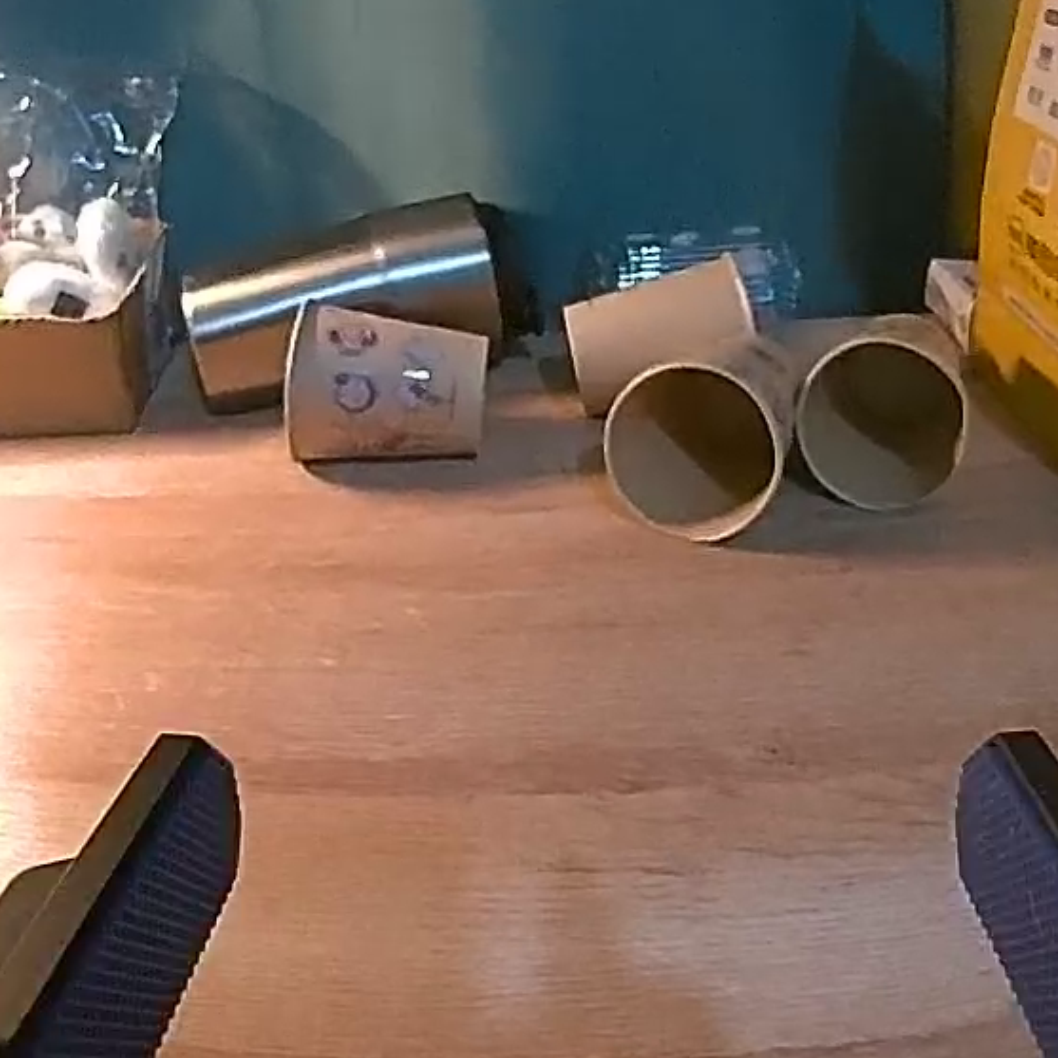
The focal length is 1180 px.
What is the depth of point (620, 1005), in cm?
27.5
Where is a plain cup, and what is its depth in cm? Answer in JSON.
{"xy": [663, 321], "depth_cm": 52.7}
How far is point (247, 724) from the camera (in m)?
0.369
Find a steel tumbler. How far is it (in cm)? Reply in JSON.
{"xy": [340, 293], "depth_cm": 54.1}
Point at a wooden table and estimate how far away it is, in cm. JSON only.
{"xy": [616, 711], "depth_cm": 37.7}
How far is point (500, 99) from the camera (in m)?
0.594
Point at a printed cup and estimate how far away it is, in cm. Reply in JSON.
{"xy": [388, 382], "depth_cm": 49.2}
